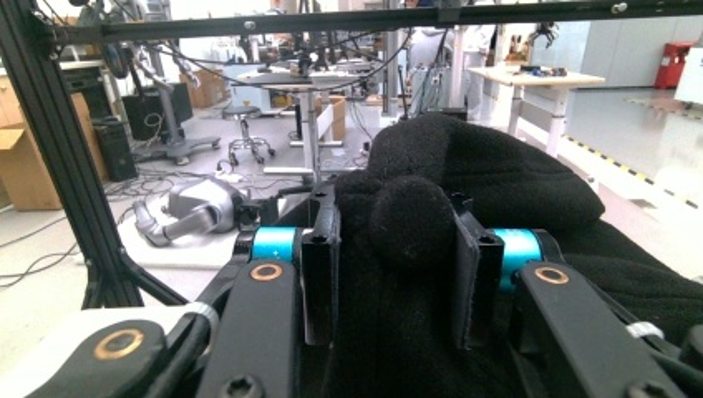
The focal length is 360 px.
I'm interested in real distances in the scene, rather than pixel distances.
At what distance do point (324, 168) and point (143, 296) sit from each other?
1.658 metres

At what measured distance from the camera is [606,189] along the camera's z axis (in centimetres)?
259.6

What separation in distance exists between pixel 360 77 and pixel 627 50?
16.676 feet

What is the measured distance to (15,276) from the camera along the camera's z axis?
1.658 meters

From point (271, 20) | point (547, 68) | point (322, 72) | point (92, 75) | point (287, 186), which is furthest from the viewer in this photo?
point (92, 75)

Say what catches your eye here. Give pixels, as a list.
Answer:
- fabric [498,181]

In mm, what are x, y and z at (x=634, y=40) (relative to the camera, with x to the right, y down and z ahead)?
(3747, -2100, 4736)

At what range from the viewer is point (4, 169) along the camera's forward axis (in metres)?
2.187

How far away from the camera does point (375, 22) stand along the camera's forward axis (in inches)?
32.59

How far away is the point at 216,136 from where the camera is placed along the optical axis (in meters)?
3.564

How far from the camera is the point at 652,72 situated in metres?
4.947

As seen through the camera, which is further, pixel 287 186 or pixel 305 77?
pixel 287 186

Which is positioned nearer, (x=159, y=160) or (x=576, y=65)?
(x=159, y=160)

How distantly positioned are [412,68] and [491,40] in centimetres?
94.8

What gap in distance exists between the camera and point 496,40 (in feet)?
11.595

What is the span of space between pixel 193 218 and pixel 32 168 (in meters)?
1.283

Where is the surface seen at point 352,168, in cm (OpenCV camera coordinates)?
(0.4, -23.3, 276.0)

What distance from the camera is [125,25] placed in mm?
872
